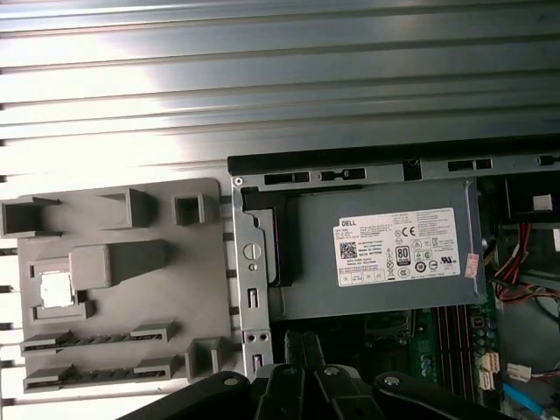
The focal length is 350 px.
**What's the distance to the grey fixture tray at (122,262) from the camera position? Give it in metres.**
0.256

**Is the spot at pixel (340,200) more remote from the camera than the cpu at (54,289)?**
No.

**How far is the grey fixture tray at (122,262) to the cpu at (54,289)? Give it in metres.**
0.155

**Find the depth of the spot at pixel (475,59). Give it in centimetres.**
38.2

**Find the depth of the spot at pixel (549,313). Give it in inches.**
14.8

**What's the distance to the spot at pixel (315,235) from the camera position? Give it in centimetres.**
21.8

